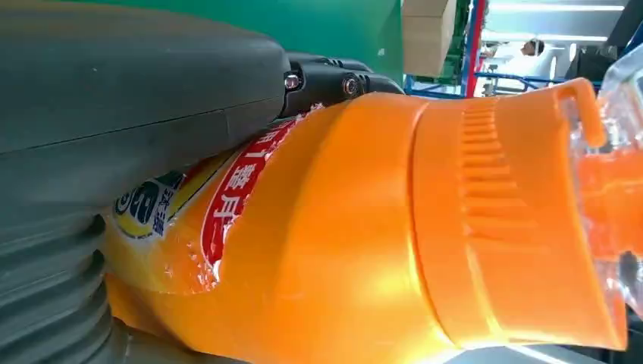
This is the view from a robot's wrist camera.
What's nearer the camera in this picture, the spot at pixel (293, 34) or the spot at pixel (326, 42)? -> spot at pixel (293, 34)
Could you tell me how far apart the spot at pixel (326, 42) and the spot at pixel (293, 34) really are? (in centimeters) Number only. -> 10
